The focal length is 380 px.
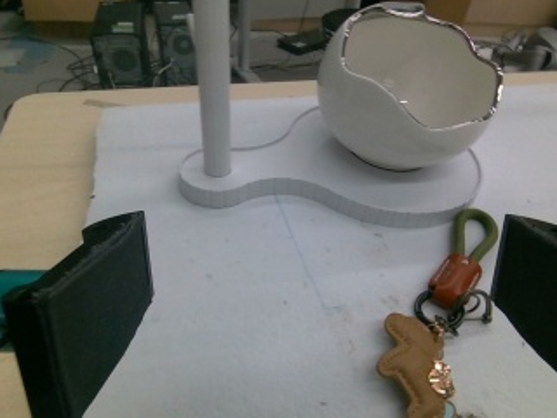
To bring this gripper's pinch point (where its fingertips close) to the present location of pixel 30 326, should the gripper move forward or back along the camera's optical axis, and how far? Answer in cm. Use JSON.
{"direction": "back", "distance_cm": 5.8}

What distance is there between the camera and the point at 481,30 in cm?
263.8

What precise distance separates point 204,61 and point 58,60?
7.214 feet

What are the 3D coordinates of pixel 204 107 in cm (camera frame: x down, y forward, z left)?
(-6.7, 24.9, 4.8)

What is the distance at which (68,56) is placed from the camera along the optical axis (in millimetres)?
2038

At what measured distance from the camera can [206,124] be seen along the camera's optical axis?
0.844 ft

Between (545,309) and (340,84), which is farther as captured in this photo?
(340,84)

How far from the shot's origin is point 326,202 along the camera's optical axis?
0.29 m

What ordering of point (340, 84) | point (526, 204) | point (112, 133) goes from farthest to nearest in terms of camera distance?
point (112, 133), point (526, 204), point (340, 84)

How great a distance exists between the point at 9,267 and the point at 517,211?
0.38m

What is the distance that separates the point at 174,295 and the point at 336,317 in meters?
0.10

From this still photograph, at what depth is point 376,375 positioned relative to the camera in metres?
0.19

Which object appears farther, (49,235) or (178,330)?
(49,235)

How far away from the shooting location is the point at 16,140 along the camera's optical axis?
1.149 ft

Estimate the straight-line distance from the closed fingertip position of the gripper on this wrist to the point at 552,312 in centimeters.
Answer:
6.0

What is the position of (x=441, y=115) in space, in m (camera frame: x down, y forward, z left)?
(-0.080, 0.323, -0.141)

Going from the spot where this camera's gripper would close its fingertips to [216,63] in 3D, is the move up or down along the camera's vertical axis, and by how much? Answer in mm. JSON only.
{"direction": "up", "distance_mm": 95}

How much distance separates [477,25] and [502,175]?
2874 mm

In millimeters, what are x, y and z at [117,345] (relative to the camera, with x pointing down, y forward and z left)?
(27, 76, 32)

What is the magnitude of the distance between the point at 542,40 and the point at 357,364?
102.71 inches

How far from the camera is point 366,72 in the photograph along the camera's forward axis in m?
0.33

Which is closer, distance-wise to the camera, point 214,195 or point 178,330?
point 178,330

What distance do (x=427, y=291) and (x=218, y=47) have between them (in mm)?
193

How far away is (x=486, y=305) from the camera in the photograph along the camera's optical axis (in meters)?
0.23

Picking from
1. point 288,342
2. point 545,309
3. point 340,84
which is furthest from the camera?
point 340,84

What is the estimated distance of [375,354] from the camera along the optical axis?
203mm

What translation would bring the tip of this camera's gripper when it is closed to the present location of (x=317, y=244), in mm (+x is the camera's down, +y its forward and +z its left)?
(17, 146, -16)
